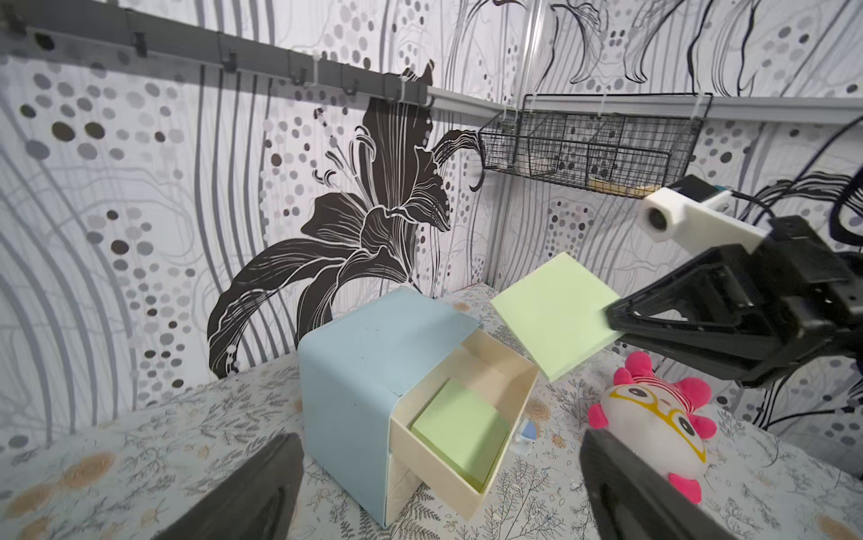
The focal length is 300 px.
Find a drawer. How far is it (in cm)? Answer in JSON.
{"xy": [483, 366], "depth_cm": 38.0}
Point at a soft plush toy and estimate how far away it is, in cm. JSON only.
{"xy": [645, 409], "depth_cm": 39.6}
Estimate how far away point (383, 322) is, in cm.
34.8
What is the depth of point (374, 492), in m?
0.296
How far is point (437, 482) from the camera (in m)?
0.246
